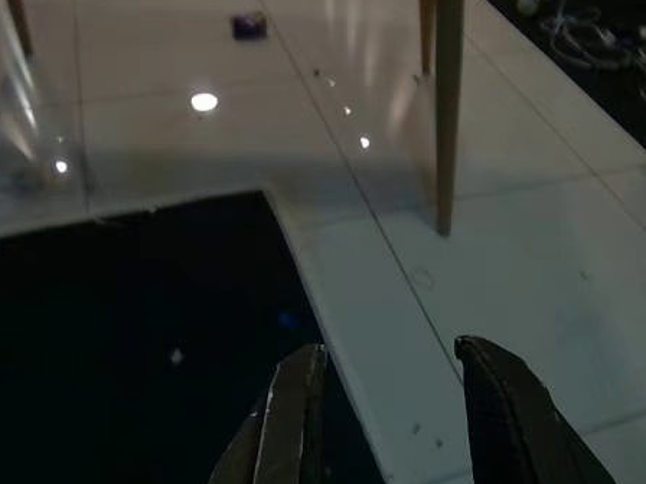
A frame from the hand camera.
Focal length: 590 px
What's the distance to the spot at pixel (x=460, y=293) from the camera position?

~101.4 cm

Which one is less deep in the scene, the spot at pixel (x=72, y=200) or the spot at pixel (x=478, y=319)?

The spot at pixel (x=478, y=319)

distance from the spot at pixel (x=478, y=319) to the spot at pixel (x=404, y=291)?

~13.3 cm

